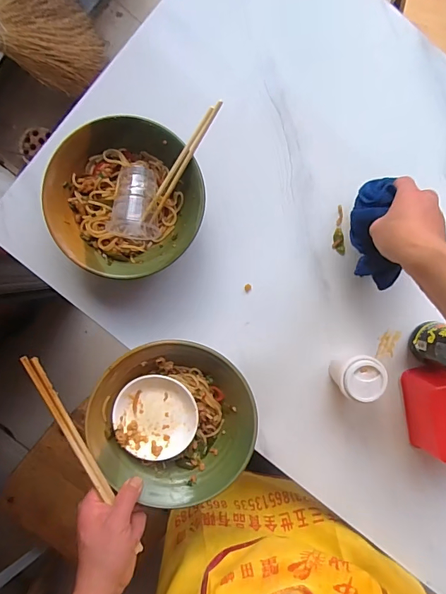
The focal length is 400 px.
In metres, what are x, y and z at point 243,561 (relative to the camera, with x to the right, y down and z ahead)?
(0.026, 0.346, 0.521)

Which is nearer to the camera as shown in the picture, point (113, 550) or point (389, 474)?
point (113, 550)

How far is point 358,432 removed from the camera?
57.1 centimetres

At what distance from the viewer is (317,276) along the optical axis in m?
0.558

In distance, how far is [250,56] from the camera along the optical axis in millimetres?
552

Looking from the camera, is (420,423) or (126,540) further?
(420,423)

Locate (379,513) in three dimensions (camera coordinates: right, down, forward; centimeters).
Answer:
(23.1, 32.1, 58.9)

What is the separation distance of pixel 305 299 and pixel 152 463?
11.55 inches

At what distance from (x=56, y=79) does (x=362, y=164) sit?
32.59 inches

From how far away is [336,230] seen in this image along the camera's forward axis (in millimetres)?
556

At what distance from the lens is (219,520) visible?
615mm

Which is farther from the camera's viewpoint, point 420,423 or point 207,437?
point 420,423

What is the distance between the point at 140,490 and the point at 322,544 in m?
0.301

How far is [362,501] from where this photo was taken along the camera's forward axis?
587mm

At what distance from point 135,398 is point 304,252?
0.970 feet

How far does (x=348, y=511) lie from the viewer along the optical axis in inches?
23.05

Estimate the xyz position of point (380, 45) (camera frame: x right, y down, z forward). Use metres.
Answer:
(0.216, -0.344, 0.544)

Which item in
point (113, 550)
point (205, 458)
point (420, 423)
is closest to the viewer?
point (113, 550)

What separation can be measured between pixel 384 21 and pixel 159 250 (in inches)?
17.38

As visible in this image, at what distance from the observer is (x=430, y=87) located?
554 millimetres

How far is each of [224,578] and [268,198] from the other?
49.8 cm

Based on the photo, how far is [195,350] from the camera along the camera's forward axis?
470 mm

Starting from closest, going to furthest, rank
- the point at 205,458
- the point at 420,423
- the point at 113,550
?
the point at 113,550
the point at 205,458
the point at 420,423
